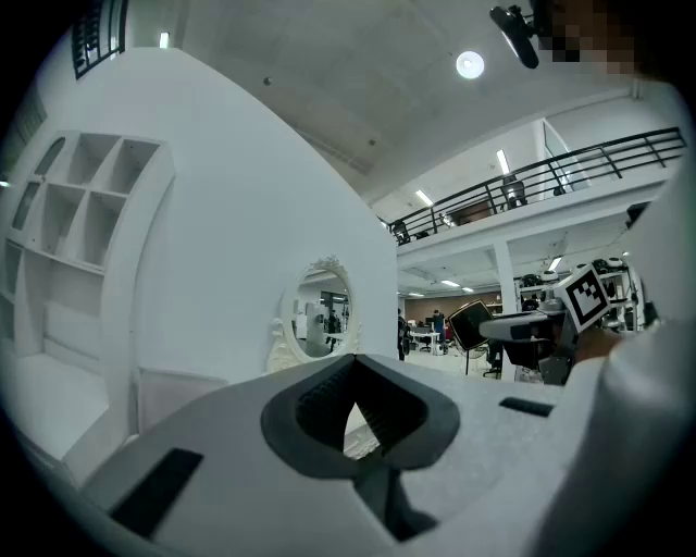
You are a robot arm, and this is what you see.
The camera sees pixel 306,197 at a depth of one thousand one hundred twenty-eight millimetres.
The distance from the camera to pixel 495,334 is one hundred seventy-nine millimetres.
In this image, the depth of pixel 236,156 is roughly eight hundred twenty-six millimetres.
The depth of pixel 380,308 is one thousand four hundred twenty-three millimetres.
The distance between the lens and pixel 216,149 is seven hundred thirty-nine millimetres.
